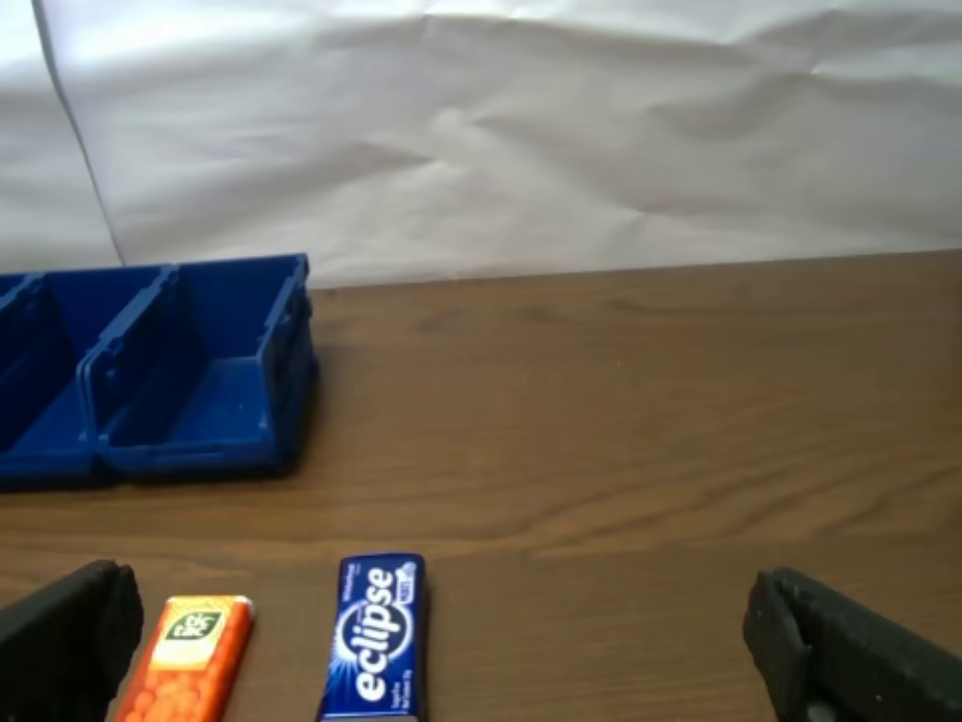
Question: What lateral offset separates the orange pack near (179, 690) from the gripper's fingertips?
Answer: 106 millimetres to the left or so.

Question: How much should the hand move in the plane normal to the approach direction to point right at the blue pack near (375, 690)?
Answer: You'd move 29 millimetres to the left and 145 millimetres down.

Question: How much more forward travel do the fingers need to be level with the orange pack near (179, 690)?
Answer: About 87 millimetres, forward only.

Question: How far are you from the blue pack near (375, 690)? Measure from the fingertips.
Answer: 169 millimetres.

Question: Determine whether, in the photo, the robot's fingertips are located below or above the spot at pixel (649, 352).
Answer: The robot's fingertips appear below the spot at pixel (649, 352) in the photo.

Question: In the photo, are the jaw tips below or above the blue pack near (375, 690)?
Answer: In the photo, the jaw tips are above the blue pack near (375, 690).

